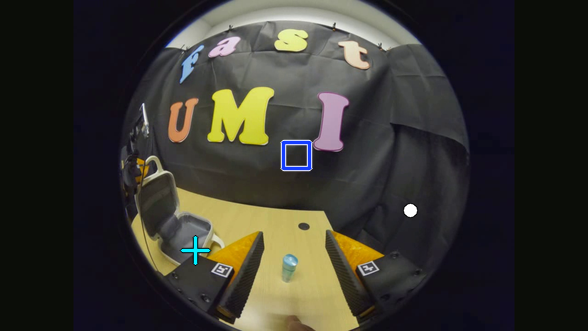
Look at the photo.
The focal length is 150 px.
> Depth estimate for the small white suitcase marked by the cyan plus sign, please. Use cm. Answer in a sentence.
From the viewpoint of this photo, the small white suitcase marked by the cyan plus sign is 37.1 cm away.
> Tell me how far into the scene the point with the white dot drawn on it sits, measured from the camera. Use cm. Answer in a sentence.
The point with the white dot drawn on it lies at roughly 60.8 cm from the camera.
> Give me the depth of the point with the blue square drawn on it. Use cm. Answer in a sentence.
In this image, the depth of the point with the blue square drawn on it is roughly 66.0 cm.
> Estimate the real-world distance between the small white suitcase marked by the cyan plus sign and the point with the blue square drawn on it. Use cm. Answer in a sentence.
The segment joining the small white suitcase marked by the cyan plus sign and the point with the blue square drawn on it has a length of 59.4 cm.
